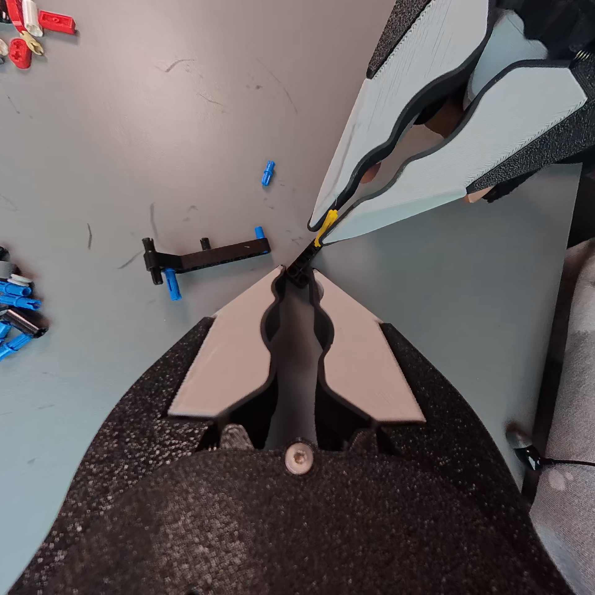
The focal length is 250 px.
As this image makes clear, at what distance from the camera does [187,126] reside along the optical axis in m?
0.157

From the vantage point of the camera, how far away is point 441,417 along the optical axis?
64 millimetres

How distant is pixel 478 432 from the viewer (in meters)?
0.060

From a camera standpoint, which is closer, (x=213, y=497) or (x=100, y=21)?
(x=213, y=497)

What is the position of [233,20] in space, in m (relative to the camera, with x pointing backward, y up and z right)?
(-0.176, 0.196, -0.045)

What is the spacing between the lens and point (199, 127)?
15.9 centimetres

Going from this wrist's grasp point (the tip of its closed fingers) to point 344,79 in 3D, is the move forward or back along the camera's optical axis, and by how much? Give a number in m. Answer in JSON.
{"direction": "forward", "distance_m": 0.035}

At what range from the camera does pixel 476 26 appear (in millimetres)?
87

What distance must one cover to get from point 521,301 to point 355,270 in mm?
133

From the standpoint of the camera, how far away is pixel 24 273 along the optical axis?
0.127m

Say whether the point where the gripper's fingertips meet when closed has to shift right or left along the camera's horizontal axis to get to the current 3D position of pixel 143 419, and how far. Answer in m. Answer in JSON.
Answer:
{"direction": "left", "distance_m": 0.039}

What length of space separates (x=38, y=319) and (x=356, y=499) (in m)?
0.163

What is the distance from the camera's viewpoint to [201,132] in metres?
0.159

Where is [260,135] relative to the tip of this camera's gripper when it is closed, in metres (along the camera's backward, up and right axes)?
(-0.014, 0.093, -0.025)

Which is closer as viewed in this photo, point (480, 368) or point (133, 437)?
point (133, 437)

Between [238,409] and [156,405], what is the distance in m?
0.022

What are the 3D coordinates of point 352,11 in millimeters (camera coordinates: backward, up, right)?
(-200, 230, 44)

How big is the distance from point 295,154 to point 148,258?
11.6cm

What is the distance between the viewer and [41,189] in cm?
13.4

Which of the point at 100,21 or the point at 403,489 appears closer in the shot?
the point at 403,489

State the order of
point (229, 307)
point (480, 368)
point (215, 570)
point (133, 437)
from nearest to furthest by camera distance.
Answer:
point (215, 570), point (133, 437), point (229, 307), point (480, 368)

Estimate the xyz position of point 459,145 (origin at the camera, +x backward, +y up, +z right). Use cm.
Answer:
(-9.7, 5.9, 6.3)

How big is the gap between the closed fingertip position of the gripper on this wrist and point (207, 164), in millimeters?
89

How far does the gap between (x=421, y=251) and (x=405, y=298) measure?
0.037 meters

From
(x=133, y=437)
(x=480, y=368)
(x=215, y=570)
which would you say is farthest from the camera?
(x=480, y=368)

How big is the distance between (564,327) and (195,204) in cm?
27.9

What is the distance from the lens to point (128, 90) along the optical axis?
0.502ft
